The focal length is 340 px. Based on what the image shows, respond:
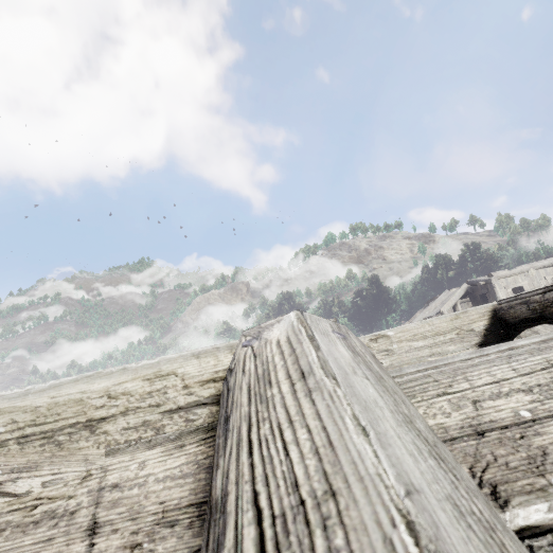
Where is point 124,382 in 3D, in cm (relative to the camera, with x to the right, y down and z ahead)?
(-53, 38, 120)

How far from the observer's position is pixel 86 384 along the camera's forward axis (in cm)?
121

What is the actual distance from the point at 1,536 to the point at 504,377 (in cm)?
149

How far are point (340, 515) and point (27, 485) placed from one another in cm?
111

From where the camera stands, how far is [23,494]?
1018 mm

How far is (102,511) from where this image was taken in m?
0.89

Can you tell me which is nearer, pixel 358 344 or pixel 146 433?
pixel 358 344

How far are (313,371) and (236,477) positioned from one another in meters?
0.26

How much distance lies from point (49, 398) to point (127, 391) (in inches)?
10.8

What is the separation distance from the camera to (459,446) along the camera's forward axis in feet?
2.65

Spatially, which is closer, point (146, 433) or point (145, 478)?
point (145, 478)

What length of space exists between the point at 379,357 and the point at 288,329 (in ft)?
9.48

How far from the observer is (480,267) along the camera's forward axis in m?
68.6

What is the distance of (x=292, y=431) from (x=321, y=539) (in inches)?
7.7

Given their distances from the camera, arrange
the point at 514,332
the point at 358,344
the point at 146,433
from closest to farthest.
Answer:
the point at 358,344, the point at 146,433, the point at 514,332

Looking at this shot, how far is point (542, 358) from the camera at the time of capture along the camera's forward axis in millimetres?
1051

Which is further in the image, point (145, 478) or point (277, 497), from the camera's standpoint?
point (145, 478)

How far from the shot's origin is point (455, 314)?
3591 mm

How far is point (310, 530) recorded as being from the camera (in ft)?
1.28

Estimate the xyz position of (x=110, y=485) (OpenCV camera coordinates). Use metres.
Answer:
(-0.48, 0.61, 0.97)

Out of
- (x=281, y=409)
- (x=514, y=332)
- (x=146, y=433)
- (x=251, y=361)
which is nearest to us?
(x=281, y=409)

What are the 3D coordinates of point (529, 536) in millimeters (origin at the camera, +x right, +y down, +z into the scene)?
(473, 489, 583)

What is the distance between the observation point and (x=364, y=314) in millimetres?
64355
